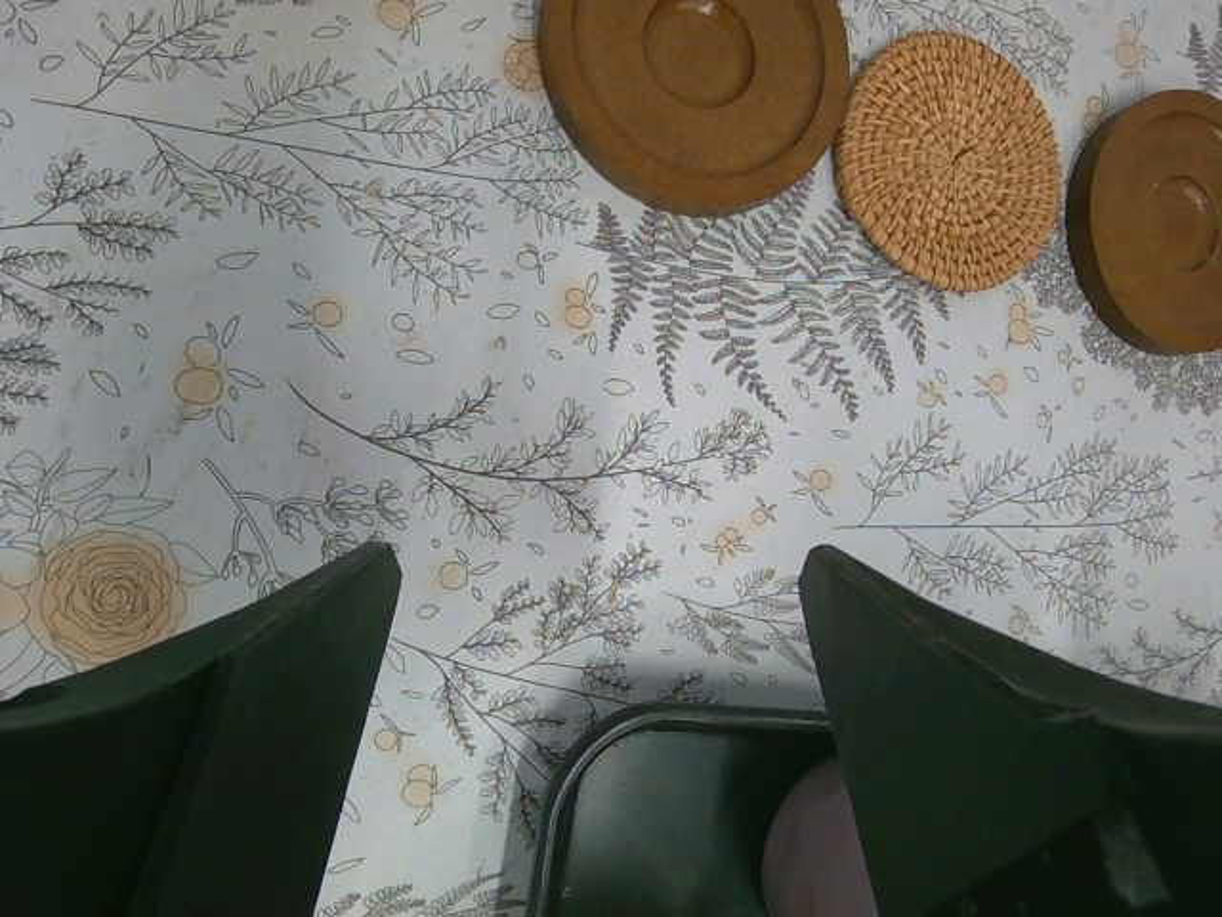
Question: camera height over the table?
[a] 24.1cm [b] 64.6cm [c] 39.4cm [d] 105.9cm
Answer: [a] 24.1cm

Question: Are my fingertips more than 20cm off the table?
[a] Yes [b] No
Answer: [b] No

